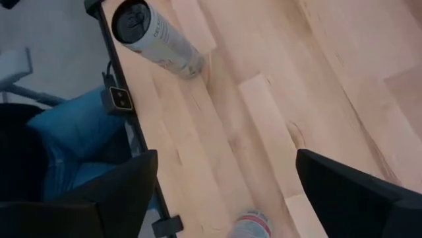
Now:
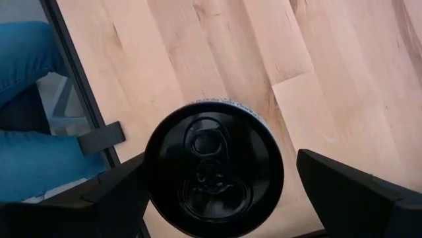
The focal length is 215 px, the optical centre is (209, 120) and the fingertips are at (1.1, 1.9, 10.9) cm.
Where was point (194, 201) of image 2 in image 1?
out of view
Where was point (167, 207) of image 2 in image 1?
out of view
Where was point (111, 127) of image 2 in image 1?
[174, 219]
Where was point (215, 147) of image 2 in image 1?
out of view
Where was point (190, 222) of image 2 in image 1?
out of view
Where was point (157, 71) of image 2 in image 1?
[205, 184]
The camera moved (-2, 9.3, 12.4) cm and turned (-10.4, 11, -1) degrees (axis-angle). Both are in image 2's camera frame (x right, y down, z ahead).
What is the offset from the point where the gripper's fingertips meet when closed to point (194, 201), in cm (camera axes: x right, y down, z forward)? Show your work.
Same point in image 1: out of view, so can't triangulate
Depth by eye: about 9.3 cm
Right of the camera = (x - centre x) * depth / focal length = (194 - 209) * 9.3 / 215 = -0.6 cm
Down from the camera = (y - centre y) * depth / focal length = (201 - 120) * 9.3 / 215 = 3.5 cm
From the fingertips = (right, down, depth) - fingertips = (-0.6, 3.5, 9.3) - (1.1, 1.9, 10.9) = (-1.7, 1.6, -1.6) cm
Between the fingers? yes
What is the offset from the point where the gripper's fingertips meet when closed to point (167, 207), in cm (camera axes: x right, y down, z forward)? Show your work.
Same point in image 1: out of view, so can't triangulate
Depth by eye: about 9.3 cm
Right of the camera = (x - centre x) * depth / focal length = (167 - 209) * 9.3 / 215 = -1.8 cm
Down from the camera = (y - centre y) * depth / focal length = (207 - 120) * 9.3 / 215 = 3.8 cm
From the fingertips = (right, down, depth) - fingertips = (-1.8, 3.8, 9.3) - (1.1, 1.9, 10.9) = (-2.9, 1.9, -1.6) cm
Between the fingers? maybe
